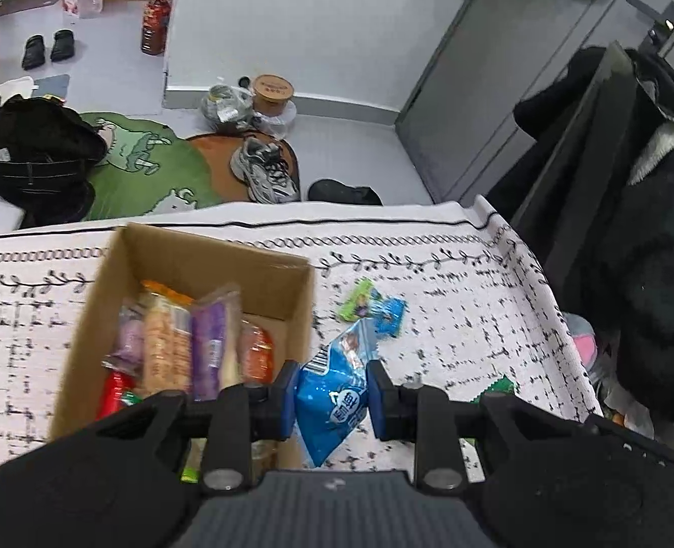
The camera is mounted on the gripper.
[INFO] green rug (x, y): x=145, y=170
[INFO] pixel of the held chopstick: not in the image
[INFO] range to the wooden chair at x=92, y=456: no wooden chair in view
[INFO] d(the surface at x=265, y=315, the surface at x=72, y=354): 7 inches
